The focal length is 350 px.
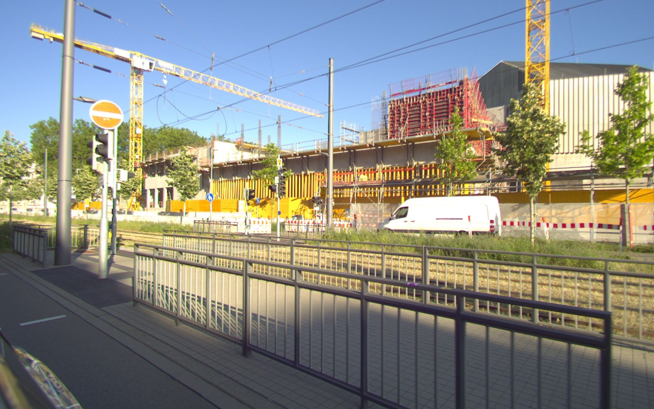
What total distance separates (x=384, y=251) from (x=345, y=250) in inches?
58.4

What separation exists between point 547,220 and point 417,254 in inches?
459

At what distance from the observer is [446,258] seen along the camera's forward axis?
37.7ft

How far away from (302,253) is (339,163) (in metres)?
23.8

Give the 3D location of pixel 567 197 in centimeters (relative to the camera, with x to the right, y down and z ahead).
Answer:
(1468, -39, 2155)

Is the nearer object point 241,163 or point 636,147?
point 636,147

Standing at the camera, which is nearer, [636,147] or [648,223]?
[636,147]

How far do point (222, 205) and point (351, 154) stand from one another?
1418 centimetres

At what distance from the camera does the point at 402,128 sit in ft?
95.6

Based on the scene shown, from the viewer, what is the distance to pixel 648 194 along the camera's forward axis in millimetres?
19315

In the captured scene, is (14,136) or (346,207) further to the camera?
(346,207)

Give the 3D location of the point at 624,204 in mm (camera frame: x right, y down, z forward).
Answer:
(16700, 21, 19912)

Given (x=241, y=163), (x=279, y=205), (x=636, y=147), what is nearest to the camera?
(x=636, y=147)

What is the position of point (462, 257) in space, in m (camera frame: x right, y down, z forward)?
(4.45, 1.69, 11.59)

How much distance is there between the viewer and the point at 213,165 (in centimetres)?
4839

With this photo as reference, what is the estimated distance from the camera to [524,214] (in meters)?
22.9

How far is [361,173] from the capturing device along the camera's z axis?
1163 inches

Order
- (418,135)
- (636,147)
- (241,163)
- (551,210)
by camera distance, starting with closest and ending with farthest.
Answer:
(636,147)
(551,210)
(418,135)
(241,163)

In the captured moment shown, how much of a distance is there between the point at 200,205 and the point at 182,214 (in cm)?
541

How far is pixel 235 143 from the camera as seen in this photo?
172ft

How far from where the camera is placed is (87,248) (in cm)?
1237

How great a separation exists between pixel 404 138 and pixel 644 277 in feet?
71.1

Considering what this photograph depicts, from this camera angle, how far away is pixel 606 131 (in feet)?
57.5
